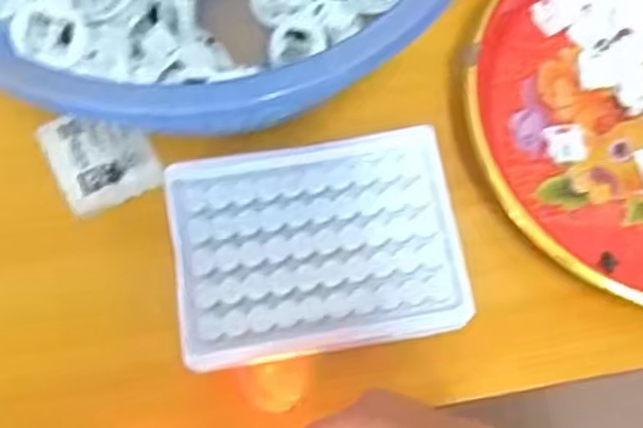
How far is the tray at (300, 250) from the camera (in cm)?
39.0
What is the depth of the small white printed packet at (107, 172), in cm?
41.8
